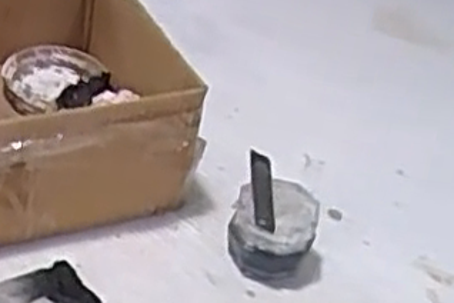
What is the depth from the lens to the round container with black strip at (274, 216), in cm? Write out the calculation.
Edge pixels: (251, 150), (277, 282)
Actual size parallel to the image plane ≈ 11.2 cm
Size in the image = √((277 − 251)² + (282 − 150)²) = 135 px
Focal length ≈ 910 px
Distance from the camera = focal length × actual size / size in the image = 910 × 11.2 / 135 = 75.5 cm
